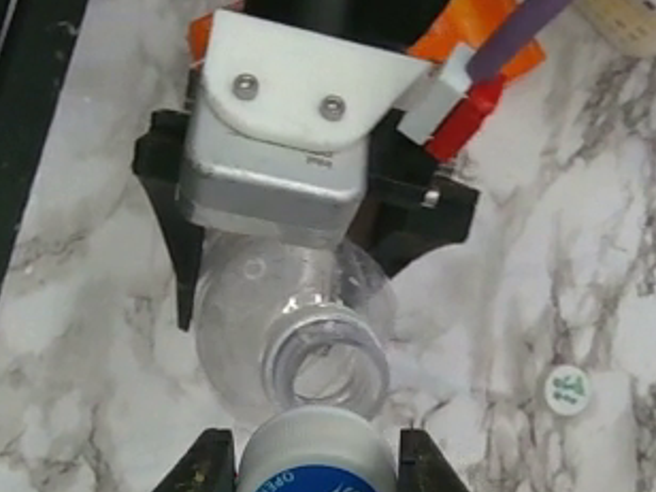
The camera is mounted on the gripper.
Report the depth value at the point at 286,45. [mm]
199 mm

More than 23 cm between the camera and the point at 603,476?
yep

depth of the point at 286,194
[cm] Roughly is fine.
19 cm

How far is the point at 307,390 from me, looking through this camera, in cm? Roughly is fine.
20 cm

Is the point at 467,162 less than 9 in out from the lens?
nope

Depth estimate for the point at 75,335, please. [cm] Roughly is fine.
43 cm

